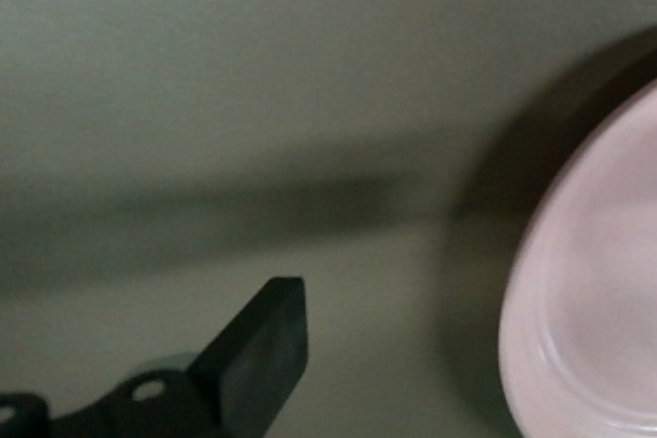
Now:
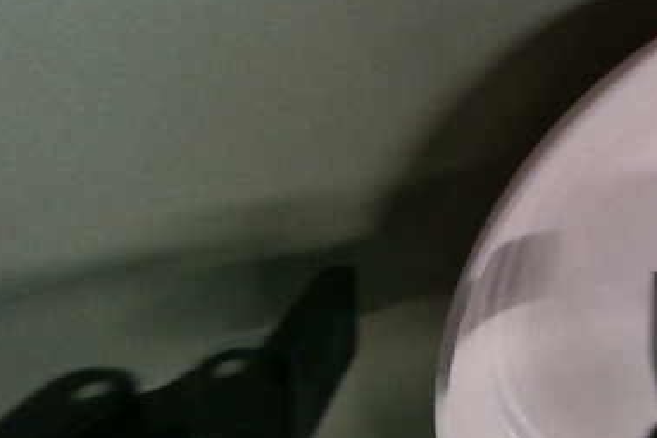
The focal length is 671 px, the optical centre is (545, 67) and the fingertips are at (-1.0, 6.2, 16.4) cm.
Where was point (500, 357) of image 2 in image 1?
[543, 303]
